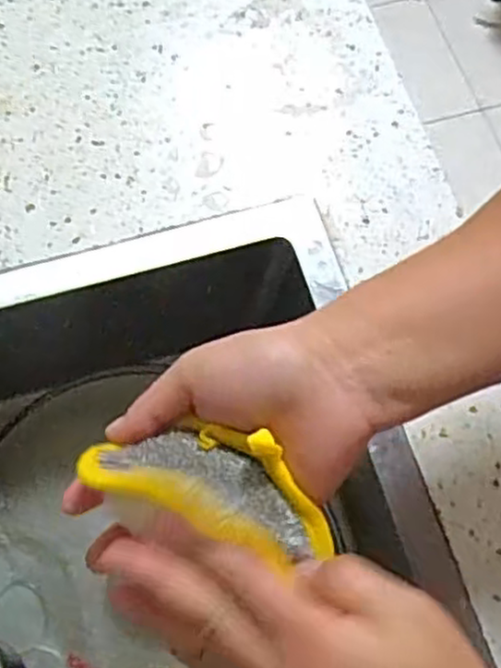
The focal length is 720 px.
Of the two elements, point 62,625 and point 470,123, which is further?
point 470,123

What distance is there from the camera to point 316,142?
0.52 meters

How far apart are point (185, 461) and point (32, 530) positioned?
338 millimetres

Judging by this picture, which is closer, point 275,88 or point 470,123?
point 275,88

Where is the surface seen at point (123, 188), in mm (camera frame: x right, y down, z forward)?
(-90, -103, 496)

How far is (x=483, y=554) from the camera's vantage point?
0.45m

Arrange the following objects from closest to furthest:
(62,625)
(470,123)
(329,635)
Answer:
(329,635)
(62,625)
(470,123)

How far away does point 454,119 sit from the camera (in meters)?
1.44

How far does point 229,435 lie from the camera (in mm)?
322

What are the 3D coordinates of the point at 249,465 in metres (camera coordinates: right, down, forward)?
(-0.001, 0.056, 0.316)

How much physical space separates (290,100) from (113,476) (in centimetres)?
33.6

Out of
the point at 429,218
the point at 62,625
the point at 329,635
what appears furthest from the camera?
the point at 62,625

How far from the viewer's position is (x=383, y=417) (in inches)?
12.03

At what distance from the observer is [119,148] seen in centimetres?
50.3

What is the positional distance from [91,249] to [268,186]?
13.2cm

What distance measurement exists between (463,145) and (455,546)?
1146 millimetres

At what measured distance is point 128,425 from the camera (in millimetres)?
326

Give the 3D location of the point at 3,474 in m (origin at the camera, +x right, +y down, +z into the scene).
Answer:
(-0.212, 0.120, 0.601)

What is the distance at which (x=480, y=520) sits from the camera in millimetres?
456

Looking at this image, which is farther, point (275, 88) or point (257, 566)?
point (275, 88)

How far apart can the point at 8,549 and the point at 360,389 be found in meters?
0.41

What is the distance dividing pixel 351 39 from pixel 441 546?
36.1 centimetres

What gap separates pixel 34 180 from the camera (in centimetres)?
49.1
